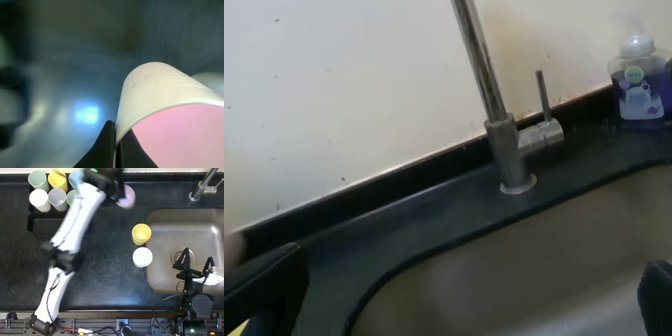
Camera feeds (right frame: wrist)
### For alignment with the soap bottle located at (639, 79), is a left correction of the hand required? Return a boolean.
False

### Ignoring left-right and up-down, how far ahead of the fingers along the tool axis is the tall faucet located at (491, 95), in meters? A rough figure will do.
It's 0.32 metres.

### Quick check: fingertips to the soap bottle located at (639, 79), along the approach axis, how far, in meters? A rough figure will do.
0.38 metres or so.

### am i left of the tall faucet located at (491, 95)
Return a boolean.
True

